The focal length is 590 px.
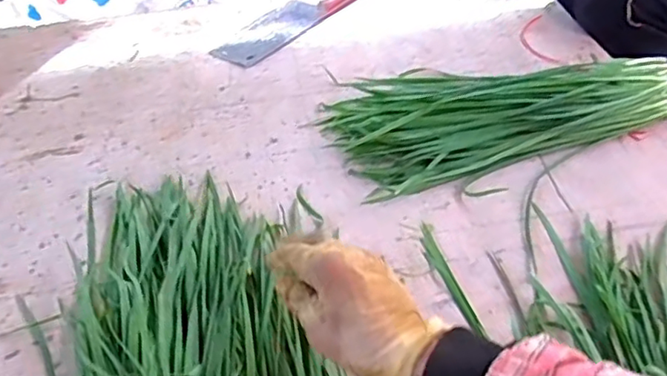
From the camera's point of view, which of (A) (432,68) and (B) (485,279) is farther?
(A) (432,68)

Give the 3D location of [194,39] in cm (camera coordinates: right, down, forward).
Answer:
(-20.3, -21.8, 86.9)

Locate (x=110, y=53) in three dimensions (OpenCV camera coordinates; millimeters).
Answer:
(-318, -192, 850)

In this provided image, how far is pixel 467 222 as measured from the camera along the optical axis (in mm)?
575

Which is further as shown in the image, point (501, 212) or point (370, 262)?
point (501, 212)

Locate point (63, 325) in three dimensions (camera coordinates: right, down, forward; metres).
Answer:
(-0.229, 0.117, 0.512)

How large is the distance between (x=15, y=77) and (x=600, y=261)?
760mm

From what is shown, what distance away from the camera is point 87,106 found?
76.0 centimetres

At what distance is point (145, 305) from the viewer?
1.603 feet

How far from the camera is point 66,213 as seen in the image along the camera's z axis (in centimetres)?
61.5

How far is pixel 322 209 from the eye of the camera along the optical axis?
0.599m

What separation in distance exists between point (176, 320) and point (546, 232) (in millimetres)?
343

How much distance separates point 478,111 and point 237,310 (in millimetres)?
345

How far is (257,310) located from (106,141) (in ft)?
1.078

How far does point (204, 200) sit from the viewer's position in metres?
0.617

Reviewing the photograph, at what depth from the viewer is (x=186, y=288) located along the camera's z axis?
0.498 meters

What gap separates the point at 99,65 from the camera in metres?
0.831

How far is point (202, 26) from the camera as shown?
2.943 ft

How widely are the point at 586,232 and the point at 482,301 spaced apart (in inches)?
5.26

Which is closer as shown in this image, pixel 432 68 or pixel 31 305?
pixel 31 305

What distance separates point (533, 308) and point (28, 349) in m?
0.420

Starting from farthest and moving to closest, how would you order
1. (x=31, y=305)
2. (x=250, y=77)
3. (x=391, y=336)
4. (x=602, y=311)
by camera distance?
(x=250, y=77), (x=31, y=305), (x=602, y=311), (x=391, y=336)

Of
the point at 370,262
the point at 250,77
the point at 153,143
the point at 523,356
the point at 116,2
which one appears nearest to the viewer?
the point at 523,356
